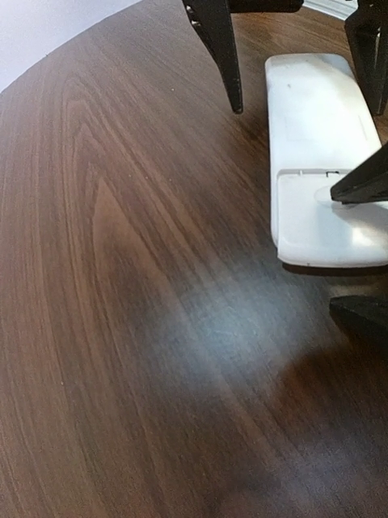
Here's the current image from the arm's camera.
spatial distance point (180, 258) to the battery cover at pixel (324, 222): 6.5 centimetres
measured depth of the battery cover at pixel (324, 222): 9.4 centimetres
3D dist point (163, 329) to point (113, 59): 29.9 centimetres
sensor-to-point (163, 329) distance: 11.3 centimetres
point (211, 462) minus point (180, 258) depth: -3.8 centimetres
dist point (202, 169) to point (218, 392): 10.9 centimetres
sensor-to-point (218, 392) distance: 9.7 centimetres
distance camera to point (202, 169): 14.1 centimetres
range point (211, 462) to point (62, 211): 16.4 centimetres
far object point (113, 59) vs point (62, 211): point (113, 59)
